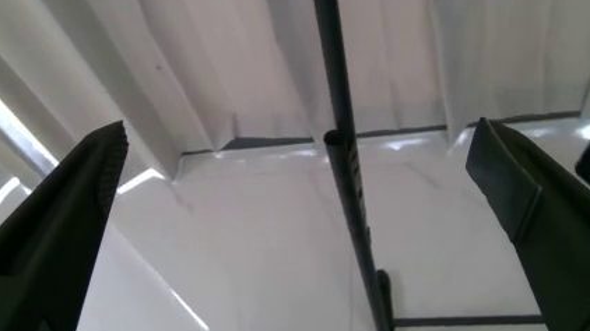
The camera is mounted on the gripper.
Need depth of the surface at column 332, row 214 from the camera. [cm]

Its depth is about 132.0 centimeters.

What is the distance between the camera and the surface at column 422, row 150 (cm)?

The depth is 140.1 centimeters.

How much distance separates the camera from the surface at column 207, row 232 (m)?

The camera is 1.358 meters from the surface at column 207, row 232.

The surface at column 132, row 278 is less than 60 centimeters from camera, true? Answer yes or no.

no

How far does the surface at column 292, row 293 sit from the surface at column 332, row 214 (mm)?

About 258 millimeters.

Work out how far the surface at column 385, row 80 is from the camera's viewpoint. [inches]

52.2 inches or so.

